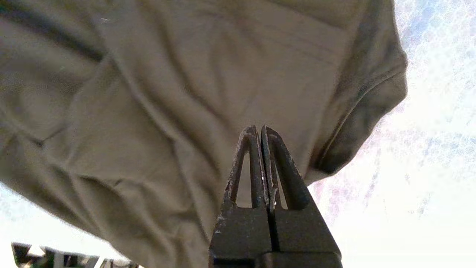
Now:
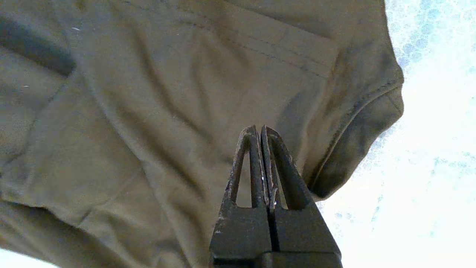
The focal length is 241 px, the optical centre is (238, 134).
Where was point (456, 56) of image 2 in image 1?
[455, 40]
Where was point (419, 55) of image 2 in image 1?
[419, 38]
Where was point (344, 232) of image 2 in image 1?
[344, 207]
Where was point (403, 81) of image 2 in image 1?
[405, 65]
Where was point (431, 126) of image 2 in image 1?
[429, 107]
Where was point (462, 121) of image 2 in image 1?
[458, 103]
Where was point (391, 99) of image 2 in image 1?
[394, 83]
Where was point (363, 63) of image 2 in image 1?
[367, 46]
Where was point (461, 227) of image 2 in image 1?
[452, 202]
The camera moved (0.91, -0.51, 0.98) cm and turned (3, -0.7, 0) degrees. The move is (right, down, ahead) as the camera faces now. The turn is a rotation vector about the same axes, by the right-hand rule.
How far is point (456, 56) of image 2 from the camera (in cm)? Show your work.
Match in image 1: (455, 40)
Lens distortion: small
Corrected for the turn = (455, 40) rotated by (-3, 0.7, 0) degrees = (456, 53)
Parallax in y = 53 − 56 = -3 px, too small to triangulate
Estimated depth ≈ 15.5 cm
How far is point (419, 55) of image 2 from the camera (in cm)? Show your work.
Match in image 1: (419, 38)
Lens distortion: small
Corrected for the turn = (419, 38) rotated by (-3, 0.7, 0) degrees = (420, 52)
Parallax in y = 52 − 55 = -3 px, too small to triangulate
Estimated depth ≈ 15.8 cm
